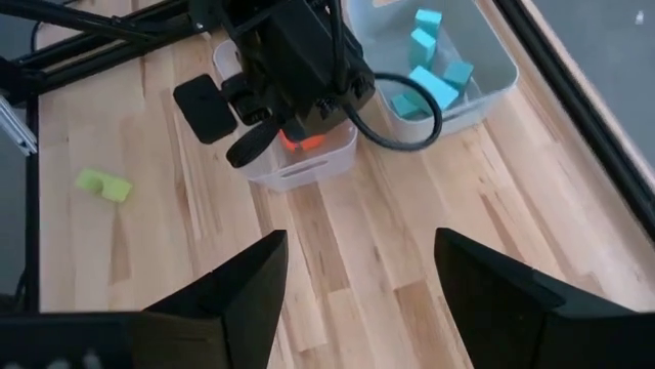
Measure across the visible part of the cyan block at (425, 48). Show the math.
Physical span ≈ 3.0 cm
Edge pixels: (411, 47), (435, 49)
Span in the image = √((435 - 411)² + (49 - 47)²) = 24 px
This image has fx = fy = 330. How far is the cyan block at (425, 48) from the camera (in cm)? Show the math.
Depth = focal length · physical span / span in the image = 330 · 3.0 / 24 = 41.2 cm
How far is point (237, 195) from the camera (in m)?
0.443
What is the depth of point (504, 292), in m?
0.070
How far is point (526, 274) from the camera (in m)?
0.073
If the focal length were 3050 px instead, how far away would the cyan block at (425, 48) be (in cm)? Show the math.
Depth = focal length · physical span / span in the image = 3050 · 3.0 / 24 = 381.2 cm
